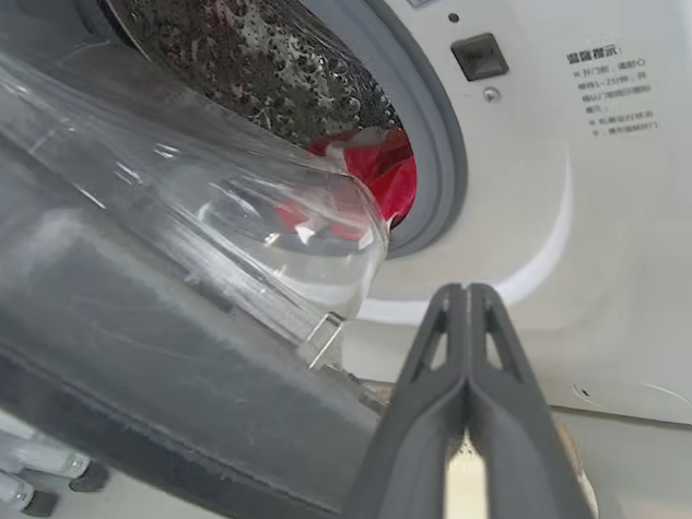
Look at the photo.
### The spot at column 612, row 502 nearer to the lens than the spot at column 429, row 190?
No

### Is it more than 0.097 m from the camera to the spot at column 571, row 37?
Yes

### How much distance separates the camera from the spot at column 135, row 504, in metres? A rough figure will do.
Approximately 0.91 m

### Report the depth value at the spot at column 600, row 81. (in metres) A rough figure will do.
Approximately 0.21 m

### What distance is there between the spot at column 600, row 81 and the spot at column 571, row 37, in metres? A rough figure will do.
Approximately 0.02 m

